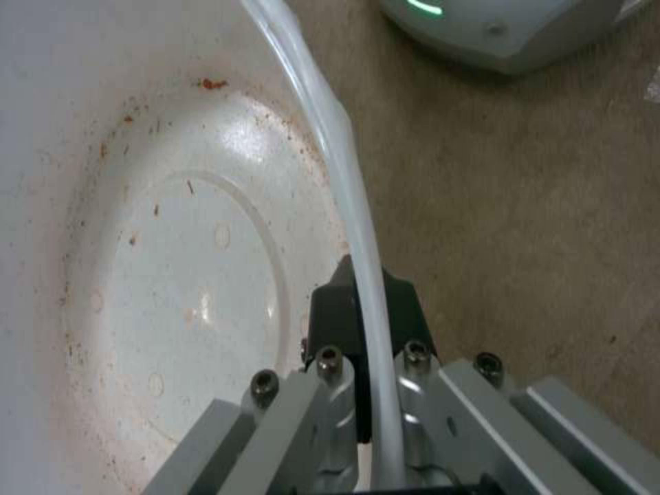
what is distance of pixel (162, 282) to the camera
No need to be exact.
8 in.
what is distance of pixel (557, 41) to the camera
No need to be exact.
19 in.
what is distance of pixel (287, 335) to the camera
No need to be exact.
7 in.
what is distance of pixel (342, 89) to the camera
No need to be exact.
32 in.
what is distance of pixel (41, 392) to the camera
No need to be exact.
8 in.
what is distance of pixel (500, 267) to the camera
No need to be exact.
25 in.
